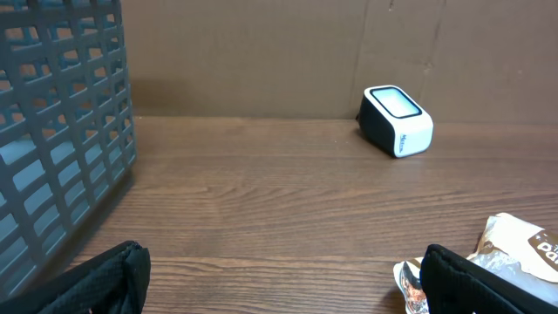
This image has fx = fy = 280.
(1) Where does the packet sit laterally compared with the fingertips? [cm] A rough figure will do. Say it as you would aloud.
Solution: Twenty-two centimetres right
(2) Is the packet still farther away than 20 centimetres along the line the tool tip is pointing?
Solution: No
